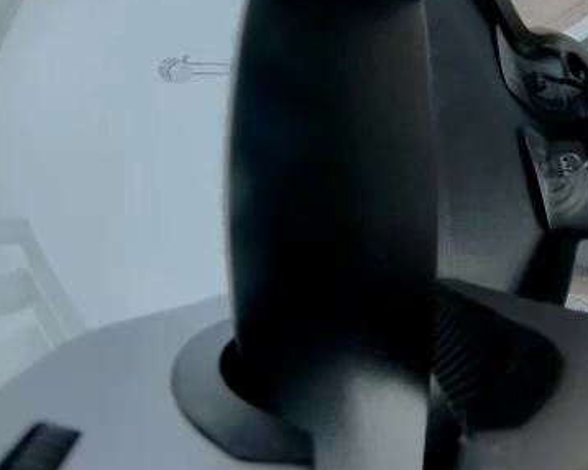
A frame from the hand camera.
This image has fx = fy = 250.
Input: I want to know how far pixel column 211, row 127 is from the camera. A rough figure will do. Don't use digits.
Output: Six hundred eighty-four millimetres
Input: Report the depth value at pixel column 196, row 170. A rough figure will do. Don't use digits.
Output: Seven hundred two millimetres
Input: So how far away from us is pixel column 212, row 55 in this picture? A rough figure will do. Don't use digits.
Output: Six hundred forty-six millimetres
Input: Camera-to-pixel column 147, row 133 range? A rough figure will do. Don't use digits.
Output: Six hundred seventy-three millimetres
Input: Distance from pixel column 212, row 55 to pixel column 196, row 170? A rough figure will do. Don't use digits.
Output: Three hundred fifty-nine millimetres
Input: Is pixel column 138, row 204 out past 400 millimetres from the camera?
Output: Yes
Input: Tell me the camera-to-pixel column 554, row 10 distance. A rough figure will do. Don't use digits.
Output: Three hundred sixty-seven millimetres
